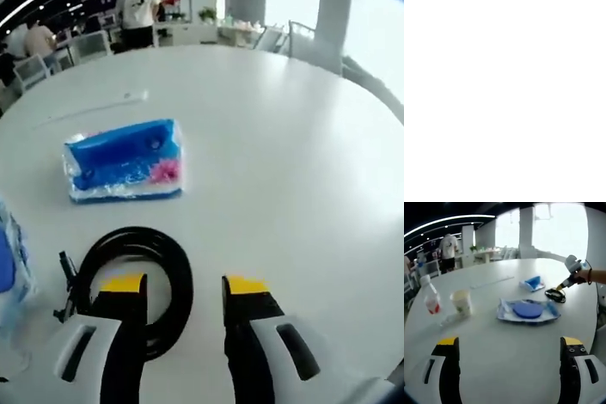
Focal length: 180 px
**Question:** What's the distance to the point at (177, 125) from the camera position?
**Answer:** around 9.3 inches

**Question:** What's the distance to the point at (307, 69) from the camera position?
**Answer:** around 21.8 inches

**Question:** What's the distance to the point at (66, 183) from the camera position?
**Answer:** around 7.0 inches

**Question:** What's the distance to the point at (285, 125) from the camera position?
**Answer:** around 10.0 inches

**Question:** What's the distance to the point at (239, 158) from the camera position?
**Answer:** around 8.1 inches

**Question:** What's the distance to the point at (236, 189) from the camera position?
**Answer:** around 7.2 inches

